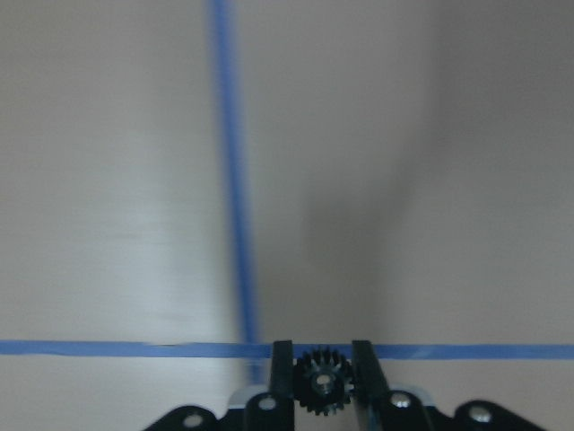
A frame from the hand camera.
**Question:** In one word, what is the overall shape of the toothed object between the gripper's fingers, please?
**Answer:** Round

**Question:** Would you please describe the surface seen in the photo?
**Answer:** It is a plain, smooth greyish surface with straight lines across it.

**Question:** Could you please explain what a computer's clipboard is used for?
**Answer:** A clipboard temporarily holds copied or cut data so that it can be pasted elsewhere.

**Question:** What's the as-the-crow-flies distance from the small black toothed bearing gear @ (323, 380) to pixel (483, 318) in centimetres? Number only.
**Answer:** 15.9

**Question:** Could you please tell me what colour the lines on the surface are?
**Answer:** The lines on the surface are blue.

